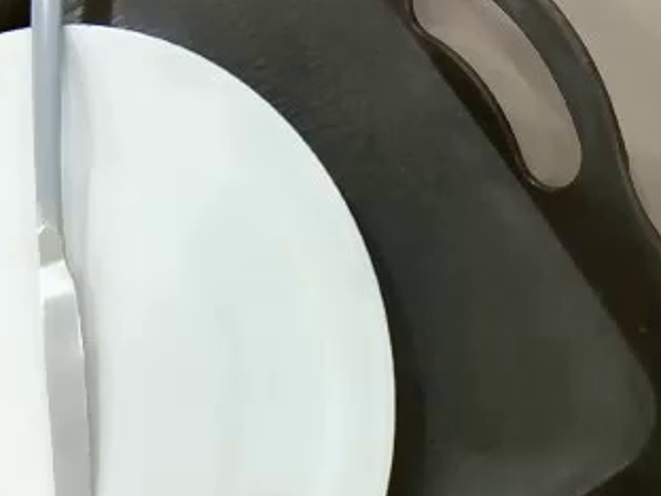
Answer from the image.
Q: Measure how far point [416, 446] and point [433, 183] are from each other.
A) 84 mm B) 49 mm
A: A)
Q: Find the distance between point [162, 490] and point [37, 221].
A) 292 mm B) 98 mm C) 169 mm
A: B)
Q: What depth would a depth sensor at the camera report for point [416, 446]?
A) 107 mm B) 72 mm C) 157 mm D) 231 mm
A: D)
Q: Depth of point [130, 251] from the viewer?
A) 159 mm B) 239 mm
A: B)
